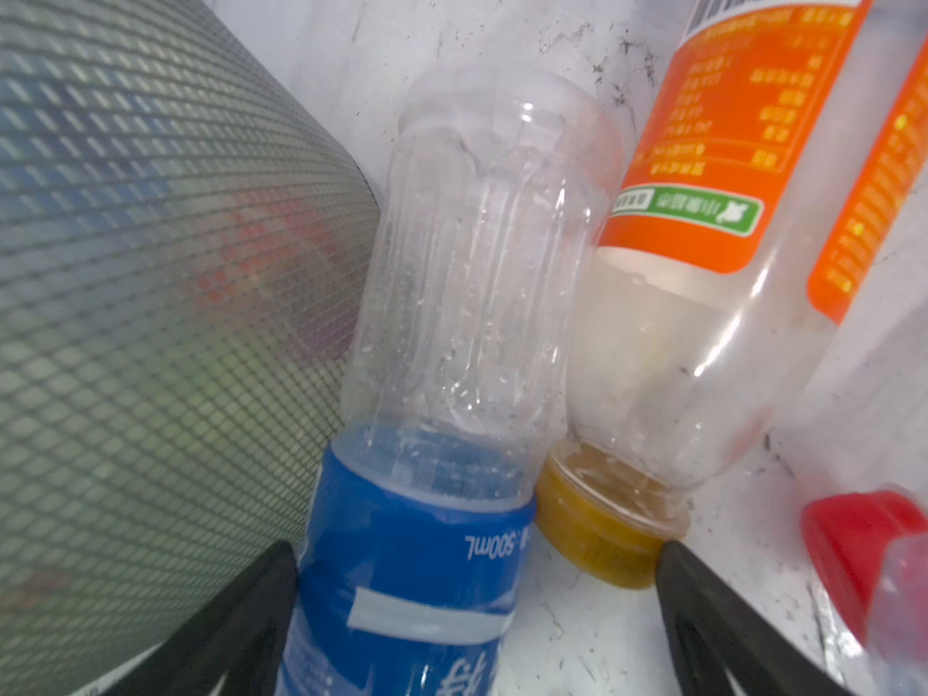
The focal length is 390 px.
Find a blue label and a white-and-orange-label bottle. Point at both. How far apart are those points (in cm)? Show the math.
Blue label: at (406, 636), depth ≈ 8.5 cm
White-and-orange-label bottle: at (805, 100), depth ≈ 7.6 cm
Offset across the image ≈ 13.0 cm
Depth offset = 8.5 - 7.6 = 0.9 cm
Straight-line distance = sqrt(offset across the image^2 + depth offset^2) = sqrt(13.0^2 + 0.9^2) = 13.0 cm
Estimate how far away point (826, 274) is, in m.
0.077
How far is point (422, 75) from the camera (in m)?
0.183
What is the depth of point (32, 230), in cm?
6.5
